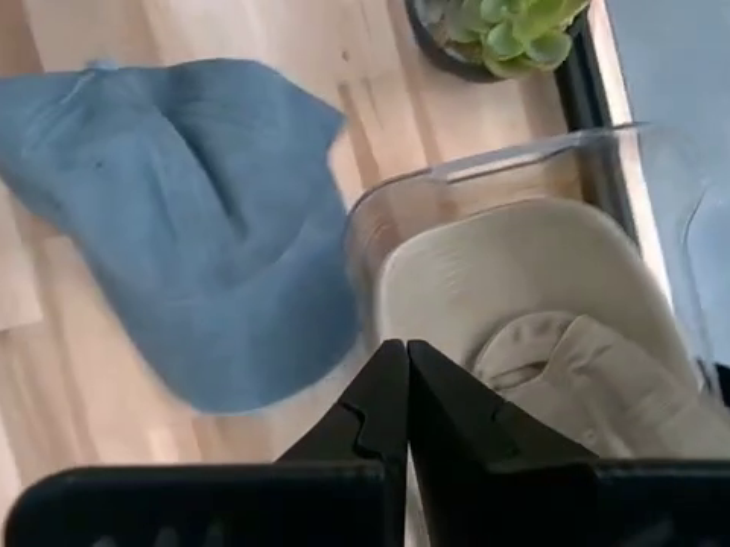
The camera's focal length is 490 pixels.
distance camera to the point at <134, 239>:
266 mm
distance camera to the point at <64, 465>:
318 mm
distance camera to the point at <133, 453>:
321 mm
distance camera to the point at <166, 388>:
320 mm
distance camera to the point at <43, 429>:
317 mm
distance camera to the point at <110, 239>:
264 mm
